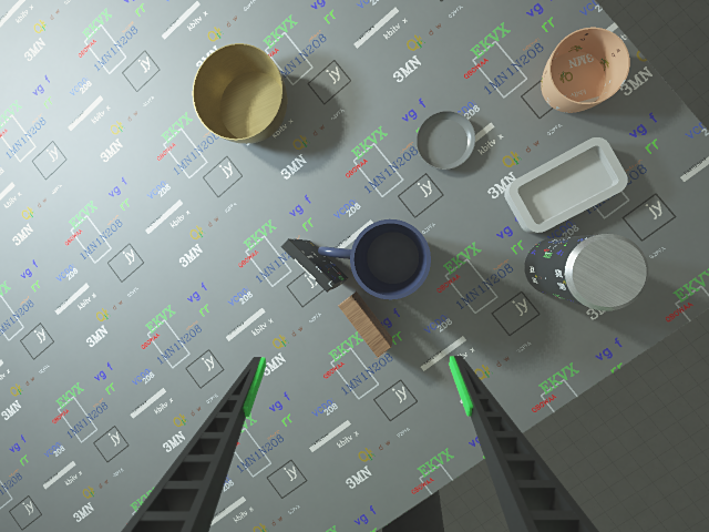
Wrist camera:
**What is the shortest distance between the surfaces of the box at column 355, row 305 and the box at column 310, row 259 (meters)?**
0.018 m

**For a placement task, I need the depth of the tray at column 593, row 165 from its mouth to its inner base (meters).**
0.012 m

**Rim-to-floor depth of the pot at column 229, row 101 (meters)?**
0.045 m

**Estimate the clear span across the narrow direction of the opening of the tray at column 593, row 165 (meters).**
0.048 m

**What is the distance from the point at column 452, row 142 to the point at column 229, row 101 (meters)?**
0.281 m

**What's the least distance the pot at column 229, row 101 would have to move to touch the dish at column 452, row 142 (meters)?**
0.157 m

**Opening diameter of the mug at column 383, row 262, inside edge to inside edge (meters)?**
0.072 m

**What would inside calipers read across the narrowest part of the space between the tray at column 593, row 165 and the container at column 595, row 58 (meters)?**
0.032 m

